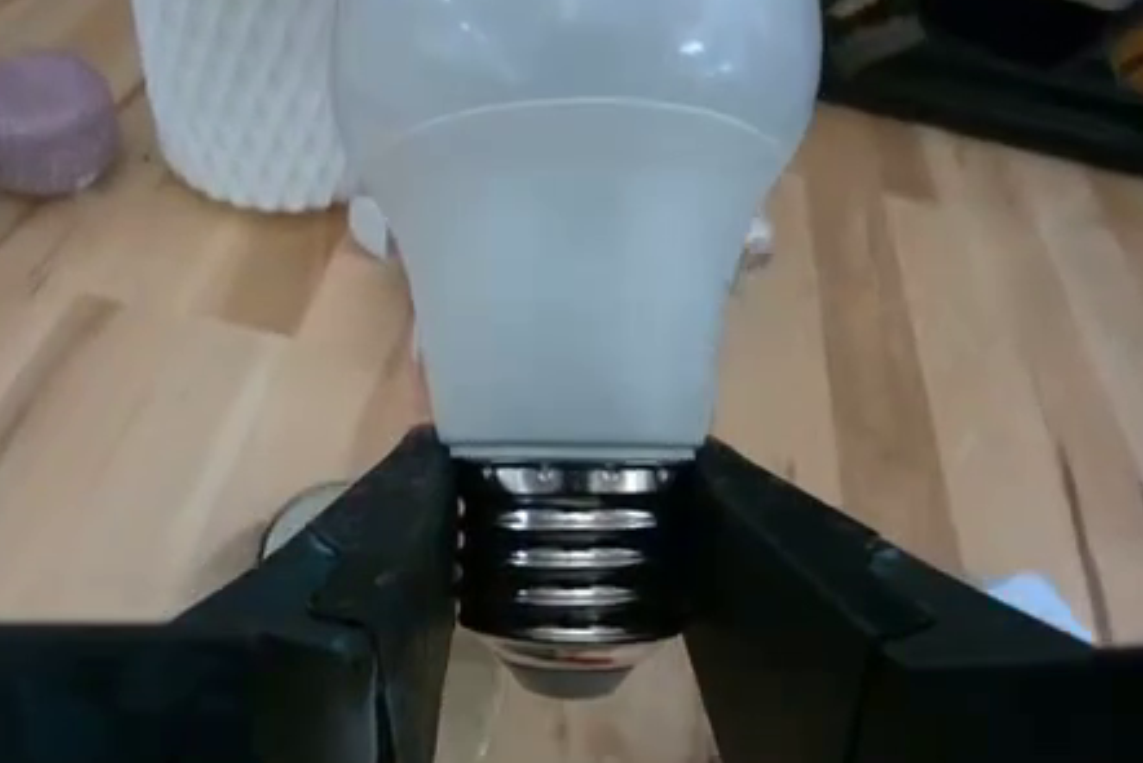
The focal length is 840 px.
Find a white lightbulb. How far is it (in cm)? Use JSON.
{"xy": [580, 9], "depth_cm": 7.7}
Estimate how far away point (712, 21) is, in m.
0.08
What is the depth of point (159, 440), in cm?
29.0
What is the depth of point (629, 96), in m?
0.08
